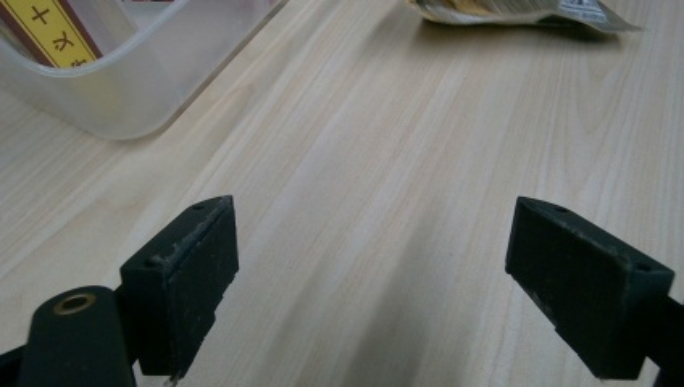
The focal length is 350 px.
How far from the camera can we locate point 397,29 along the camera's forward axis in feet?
0.69

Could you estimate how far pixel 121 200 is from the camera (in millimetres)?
153

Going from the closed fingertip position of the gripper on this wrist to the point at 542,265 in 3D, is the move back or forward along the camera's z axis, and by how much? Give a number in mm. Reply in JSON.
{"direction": "back", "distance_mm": 29}

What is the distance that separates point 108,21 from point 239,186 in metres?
0.08

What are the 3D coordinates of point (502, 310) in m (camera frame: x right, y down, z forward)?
(0.062, 0.045, 0.136)

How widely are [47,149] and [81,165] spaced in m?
0.02

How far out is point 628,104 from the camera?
18.8 centimetres

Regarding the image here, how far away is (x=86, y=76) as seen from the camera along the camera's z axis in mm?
120

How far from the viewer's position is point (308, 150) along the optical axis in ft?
0.55

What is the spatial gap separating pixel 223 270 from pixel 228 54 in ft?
0.47

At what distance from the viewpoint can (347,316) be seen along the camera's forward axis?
0.13 metres

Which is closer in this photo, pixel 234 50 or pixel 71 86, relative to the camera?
pixel 71 86

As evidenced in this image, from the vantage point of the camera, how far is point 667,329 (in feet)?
0.21

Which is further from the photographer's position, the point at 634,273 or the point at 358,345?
the point at 358,345

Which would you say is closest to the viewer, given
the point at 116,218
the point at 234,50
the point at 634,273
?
the point at 634,273

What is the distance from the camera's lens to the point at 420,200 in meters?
0.16

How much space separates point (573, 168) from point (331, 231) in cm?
12.1

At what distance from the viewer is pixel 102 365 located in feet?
0.15

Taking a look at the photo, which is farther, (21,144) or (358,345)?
(21,144)

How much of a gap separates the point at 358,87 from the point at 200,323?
5.80 inches

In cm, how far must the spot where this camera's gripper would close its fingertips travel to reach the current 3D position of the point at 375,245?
3.6

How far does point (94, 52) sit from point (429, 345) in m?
0.18

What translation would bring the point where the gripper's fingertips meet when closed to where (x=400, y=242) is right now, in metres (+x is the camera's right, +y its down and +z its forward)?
(0.015, 0.013, 0.034)

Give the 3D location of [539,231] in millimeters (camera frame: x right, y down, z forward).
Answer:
(48, 9, 85)

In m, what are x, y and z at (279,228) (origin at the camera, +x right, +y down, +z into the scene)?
(-0.026, 0.015, 0.149)

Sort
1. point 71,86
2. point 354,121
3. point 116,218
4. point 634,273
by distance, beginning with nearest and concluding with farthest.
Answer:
point 634,273 < point 71,86 < point 116,218 < point 354,121

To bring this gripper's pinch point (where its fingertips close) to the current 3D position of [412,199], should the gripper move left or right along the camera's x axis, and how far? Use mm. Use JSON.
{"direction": "right", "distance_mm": 22}
